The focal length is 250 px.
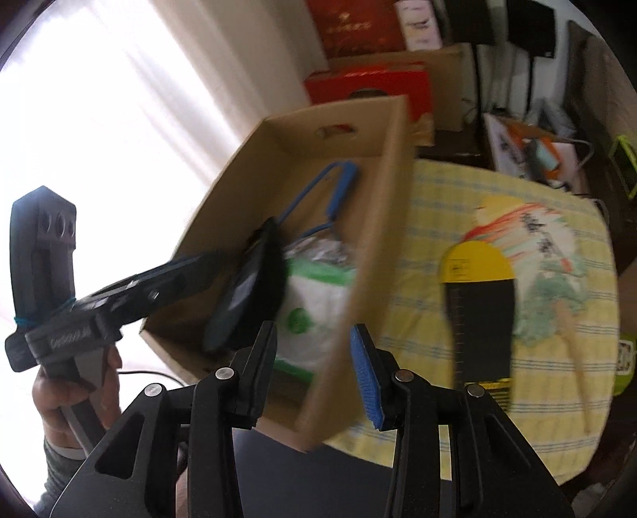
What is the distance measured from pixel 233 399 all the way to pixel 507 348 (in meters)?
0.26

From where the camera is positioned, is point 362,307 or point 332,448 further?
point 332,448

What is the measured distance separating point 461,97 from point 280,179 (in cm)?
56.9

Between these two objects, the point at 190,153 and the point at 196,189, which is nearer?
the point at 190,153

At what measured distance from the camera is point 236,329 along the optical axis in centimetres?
21.0

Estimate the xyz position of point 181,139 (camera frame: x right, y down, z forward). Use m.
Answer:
(-0.235, -0.225, 0.353)

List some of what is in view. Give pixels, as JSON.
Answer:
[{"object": "yellow cloth", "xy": [557, 359]}]

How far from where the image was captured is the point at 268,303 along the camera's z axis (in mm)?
250

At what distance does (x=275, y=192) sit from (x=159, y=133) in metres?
0.25

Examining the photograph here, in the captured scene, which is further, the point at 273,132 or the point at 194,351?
the point at 273,132

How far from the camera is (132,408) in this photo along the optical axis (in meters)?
0.05

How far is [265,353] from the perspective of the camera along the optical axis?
0.09 metres

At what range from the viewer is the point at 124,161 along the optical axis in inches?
12.08

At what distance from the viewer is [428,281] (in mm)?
254

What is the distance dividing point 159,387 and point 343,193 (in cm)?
31.9

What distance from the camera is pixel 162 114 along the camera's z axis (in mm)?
297

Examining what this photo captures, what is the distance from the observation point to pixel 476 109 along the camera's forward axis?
617 millimetres

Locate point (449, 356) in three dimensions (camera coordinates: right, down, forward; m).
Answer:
(0.139, 0.093, 0.208)
